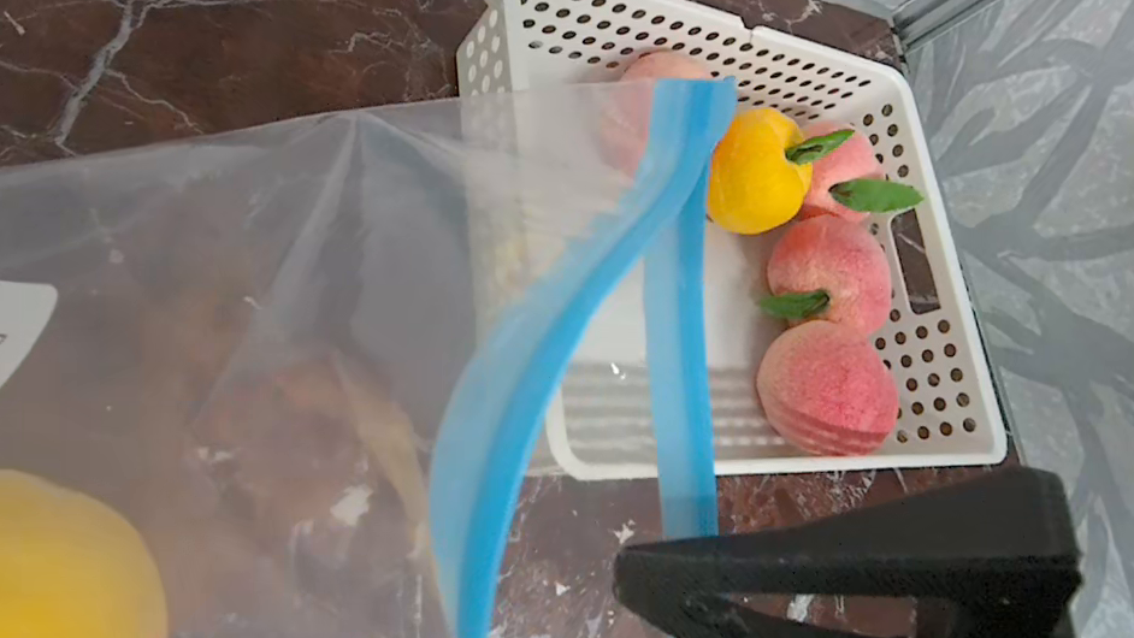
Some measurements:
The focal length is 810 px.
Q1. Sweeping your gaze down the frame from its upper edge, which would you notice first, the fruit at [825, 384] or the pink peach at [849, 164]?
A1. the pink peach

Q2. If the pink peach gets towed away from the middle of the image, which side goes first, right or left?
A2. right

